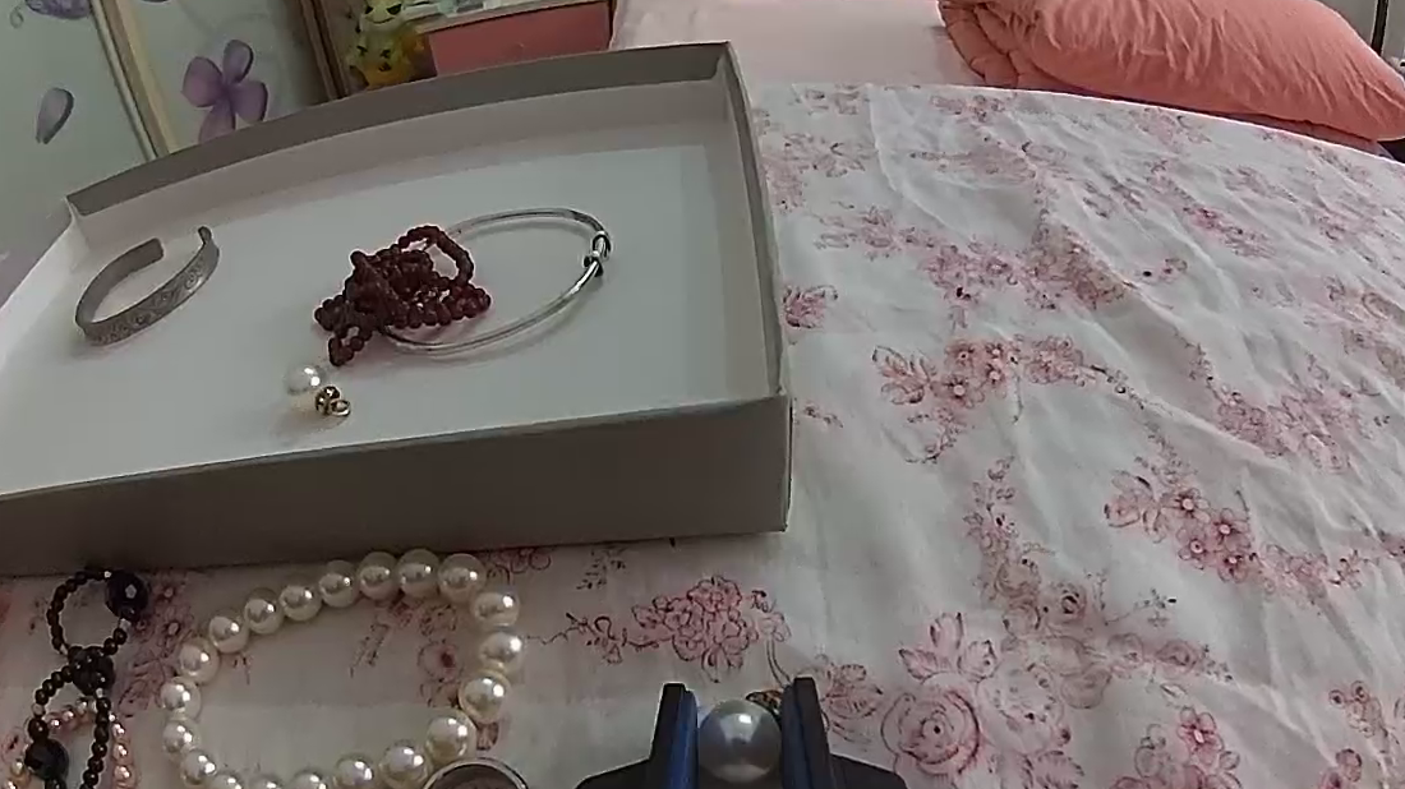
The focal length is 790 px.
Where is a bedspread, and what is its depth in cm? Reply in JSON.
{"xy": [1234, 543], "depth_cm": 14.9}
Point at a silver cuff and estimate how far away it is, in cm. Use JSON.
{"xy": [162, 301], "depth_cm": 22.4}
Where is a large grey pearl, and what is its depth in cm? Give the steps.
Pixel: (737, 739)
Opposite edges: (739, 700), (739, 783)
Apparent span = 783 - 700 = 83 px
Real span ≈ 1.3 cm
Depth = focal length * real span / apparent span = 790 * 1.3 / 83 = 12.4 cm
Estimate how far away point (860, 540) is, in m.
0.155
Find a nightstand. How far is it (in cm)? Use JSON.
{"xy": [531, 24], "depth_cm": 154.2}
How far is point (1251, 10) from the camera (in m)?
0.796
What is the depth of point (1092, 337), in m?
0.194
